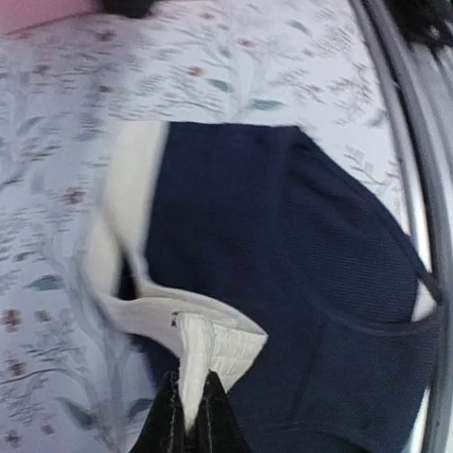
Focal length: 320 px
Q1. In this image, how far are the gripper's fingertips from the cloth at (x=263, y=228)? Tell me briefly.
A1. Something like 12.3 centimetres.

